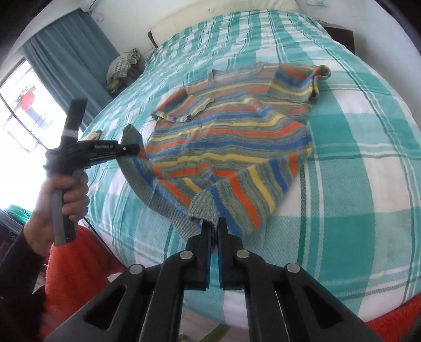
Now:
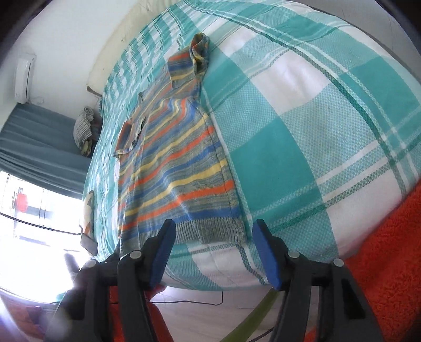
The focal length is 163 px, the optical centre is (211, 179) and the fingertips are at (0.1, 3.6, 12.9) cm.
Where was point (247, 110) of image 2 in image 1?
[352, 186]
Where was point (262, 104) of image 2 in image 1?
[366, 190]
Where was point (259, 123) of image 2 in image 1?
[358, 207]
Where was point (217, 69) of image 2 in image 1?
[328, 115]
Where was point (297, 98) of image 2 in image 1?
[389, 205]
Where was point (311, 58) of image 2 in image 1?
[407, 176]
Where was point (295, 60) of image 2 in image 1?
[398, 169]
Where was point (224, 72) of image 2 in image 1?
[336, 125]
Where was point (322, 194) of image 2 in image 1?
[367, 286]
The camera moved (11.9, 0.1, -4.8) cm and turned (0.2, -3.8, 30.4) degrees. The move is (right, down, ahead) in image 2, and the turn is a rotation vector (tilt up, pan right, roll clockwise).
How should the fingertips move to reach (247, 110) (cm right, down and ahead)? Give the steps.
In image 1: (352, 186)
Lens distortion: too large to triangulate
Depth by eye ≈ 17.9 cm
Right of the camera ≈ 4.3 cm
Down from the camera ≈ -8.3 cm
From the fingertips = (right, down, depth) − fingertips = (4.3, -8.3, 17.9) − (0.1, 3.6, 12.9) = (4.2, -11.9, 5.0) cm
Is that point where the fingertips would close? no
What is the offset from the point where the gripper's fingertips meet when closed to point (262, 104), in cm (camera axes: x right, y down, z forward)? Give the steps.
In image 1: (366, 190)
Lens distortion: too large to triangulate
Depth by eye ≈ 16.5 cm
Right of the camera ≈ 5.8 cm
Down from the camera ≈ -8.6 cm
From the fingertips = (right, down, depth) − fingertips = (5.8, -8.6, 16.5) − (0.1, 3.6, 12.9) = (5.7, -12.2, 3.6) cm
Is that point where the fingertips would close? no
